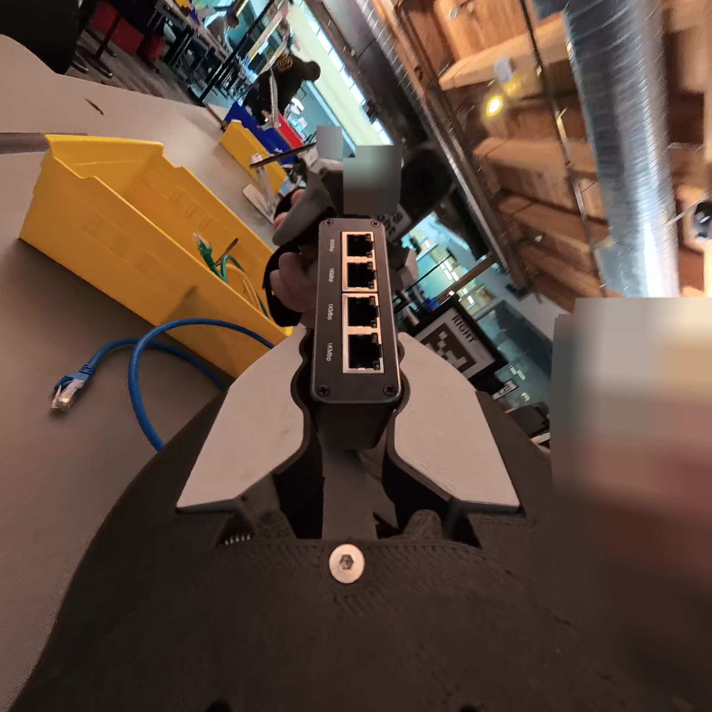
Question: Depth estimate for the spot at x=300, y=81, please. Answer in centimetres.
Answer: 336.9 centimetres.

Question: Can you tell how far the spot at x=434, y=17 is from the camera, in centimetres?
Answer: 444.9 centimetres.

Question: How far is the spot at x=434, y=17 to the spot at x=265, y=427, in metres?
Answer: 6.793 metres.

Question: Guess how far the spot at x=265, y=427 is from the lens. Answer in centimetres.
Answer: 8.0 centimetres.

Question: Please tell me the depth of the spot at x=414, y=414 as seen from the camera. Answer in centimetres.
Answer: 8.5 centimetres.

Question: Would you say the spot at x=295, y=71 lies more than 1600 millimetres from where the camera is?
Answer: Yes.

